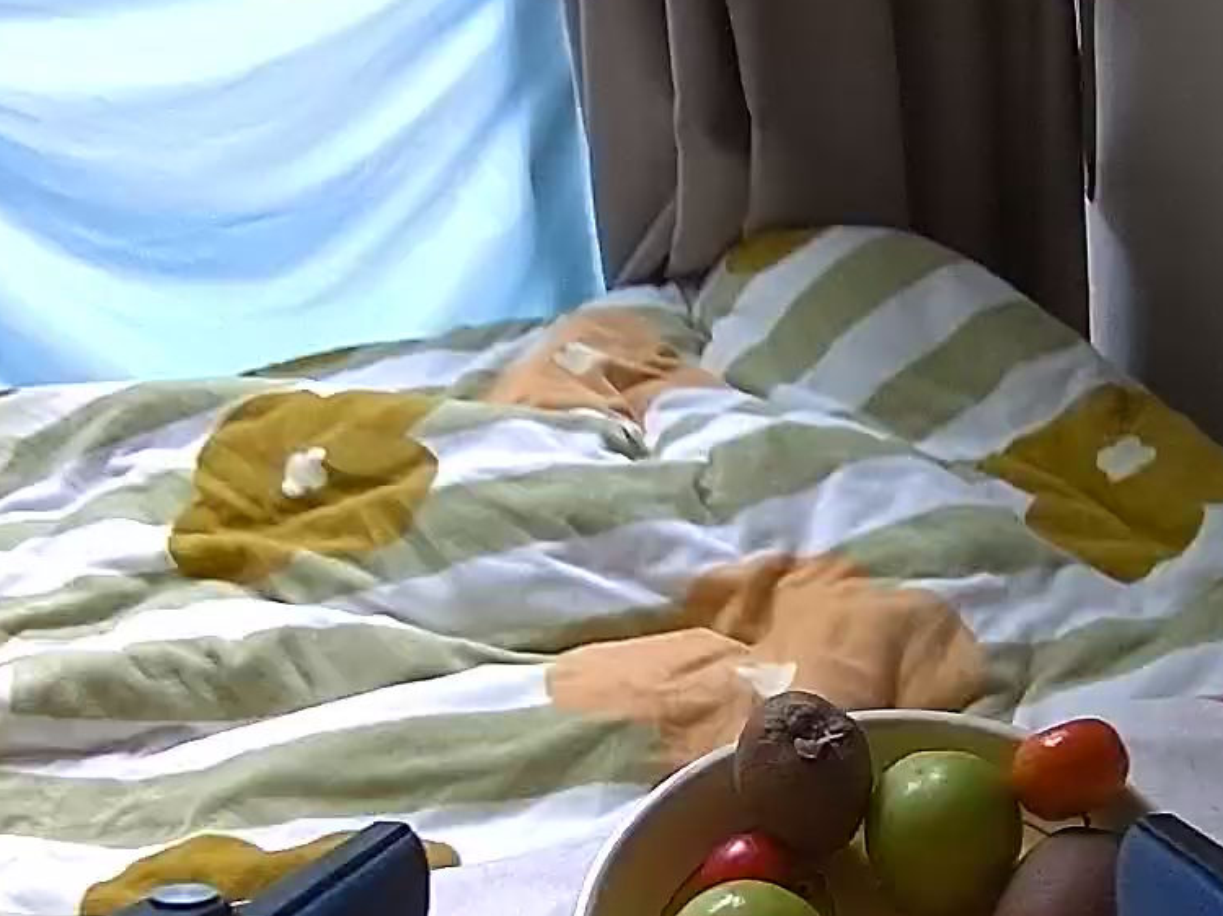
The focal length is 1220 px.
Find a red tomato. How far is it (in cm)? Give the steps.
Position in the image: (1067, 771)
Opposite edges: (1015, 788), (1126, 751)
Size in the image = √((1126 - 1015)² + (788 - 751)²) = 117 px
Actual size ≈ 3.9 cm
Distance from the camera = focal length · actual size / size in the image = 1220 · 3.9 / 117 = 40.7 cm
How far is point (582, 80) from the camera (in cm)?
126.4
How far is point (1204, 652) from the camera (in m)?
0.746
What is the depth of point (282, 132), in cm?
136.1
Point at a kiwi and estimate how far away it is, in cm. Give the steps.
Position in the image: (804, 765)
Opposite edges: (742, 732), (864, 813)
Size in the image = √((864 - 742)² + (813 - 732)²) = 146 px
Actual size ≈ 4.8 cm
Distance from the camera = focal length · actual size / size in the image = 1220 · 4.8 / 146 = 40.1 cm
